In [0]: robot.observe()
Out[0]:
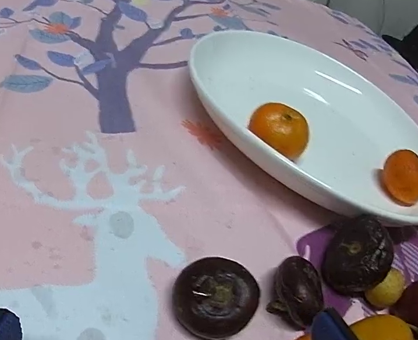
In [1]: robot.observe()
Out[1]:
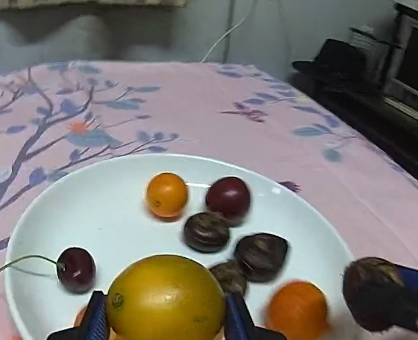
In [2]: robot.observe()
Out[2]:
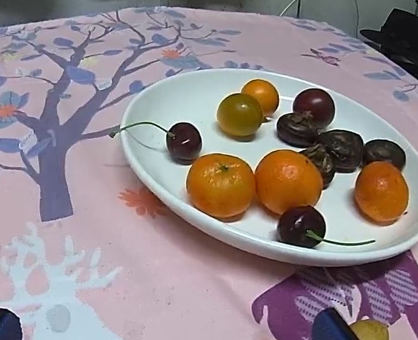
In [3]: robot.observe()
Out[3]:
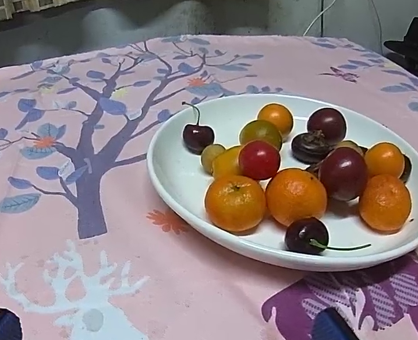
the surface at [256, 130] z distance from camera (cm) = 32.1
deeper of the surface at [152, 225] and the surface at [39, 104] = surface at [39, 104]
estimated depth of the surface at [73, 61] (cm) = 60.5
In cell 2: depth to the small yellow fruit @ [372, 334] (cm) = 15.3
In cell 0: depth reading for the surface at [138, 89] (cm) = 27.2
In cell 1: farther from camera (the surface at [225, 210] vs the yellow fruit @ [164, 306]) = surface at [225, 210]
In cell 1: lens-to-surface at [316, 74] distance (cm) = 121.1
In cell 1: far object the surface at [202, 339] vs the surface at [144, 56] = surface at [144, 56]
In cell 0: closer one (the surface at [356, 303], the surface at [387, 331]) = surface at [387, 331]
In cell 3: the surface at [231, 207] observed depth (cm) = 23.8
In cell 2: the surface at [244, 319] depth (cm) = 17.5
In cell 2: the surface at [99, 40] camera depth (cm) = 48.6
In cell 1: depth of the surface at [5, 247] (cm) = 24.3
